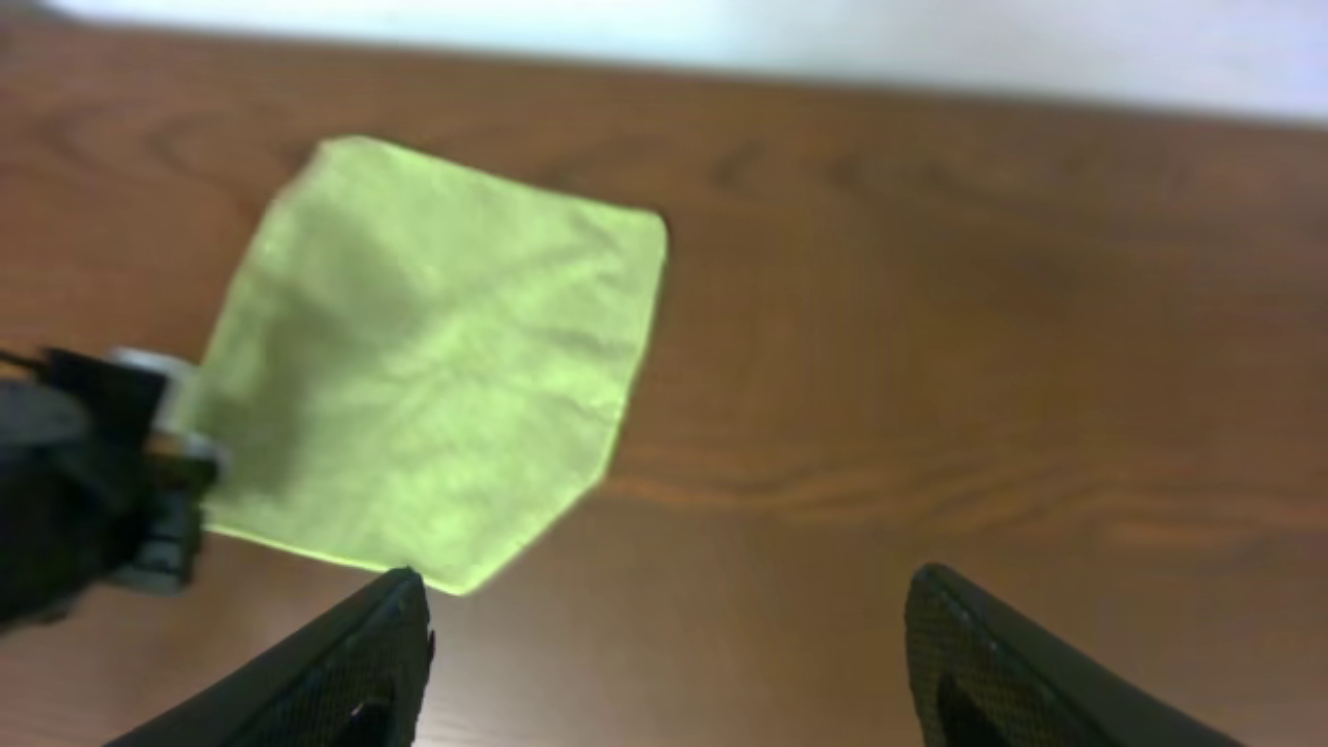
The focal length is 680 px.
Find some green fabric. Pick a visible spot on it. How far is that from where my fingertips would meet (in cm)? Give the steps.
Where the fingertips would meet: pixel (656, 617), depth ≈ 9.5 cm
Green fabric: pixel (407, 386), depth ≈ 48.2 cm
Ahead = object depth - fingertip depth = 48.2 - 9.5 = 38.7 cm
Right of the fingertips ≈ -17.9 cm
Down from the fingertips ≈ -2.3 cm
Total distance = sqrt(ahead^2 + right^2 + down^2) = sqrt(38.7^2 + (-17.9)^2 + (-2.3)^2) = 42.7 cm
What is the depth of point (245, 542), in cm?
45.6
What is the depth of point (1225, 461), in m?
0.481
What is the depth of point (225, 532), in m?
0.457
